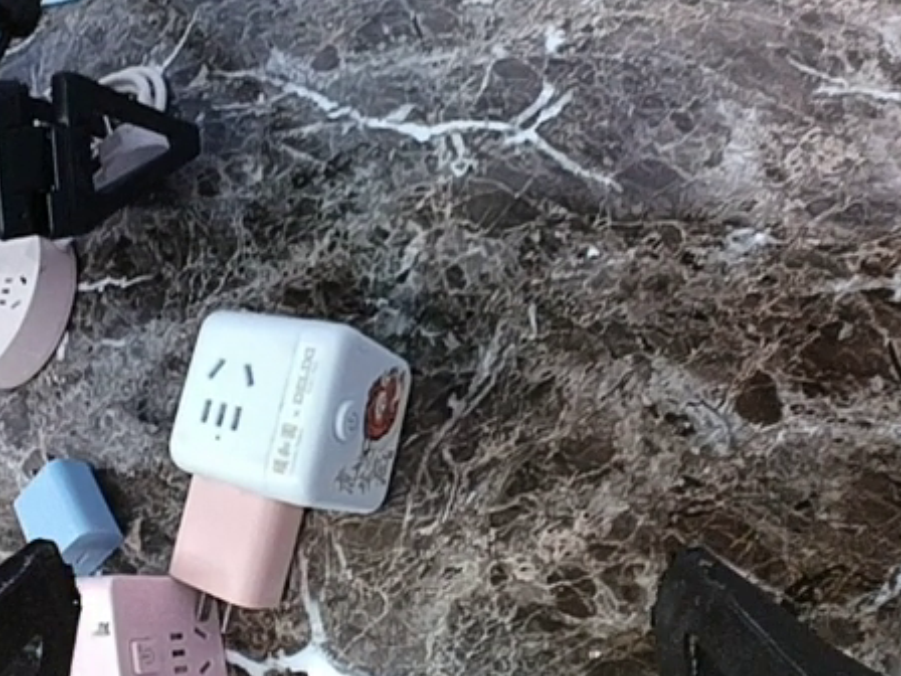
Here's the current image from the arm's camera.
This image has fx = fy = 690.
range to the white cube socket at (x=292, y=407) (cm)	19.9
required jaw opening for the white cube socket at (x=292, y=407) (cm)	7.5
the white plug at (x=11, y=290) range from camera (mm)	335
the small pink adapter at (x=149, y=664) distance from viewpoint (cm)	19.5
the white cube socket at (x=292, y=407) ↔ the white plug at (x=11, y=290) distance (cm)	21.8
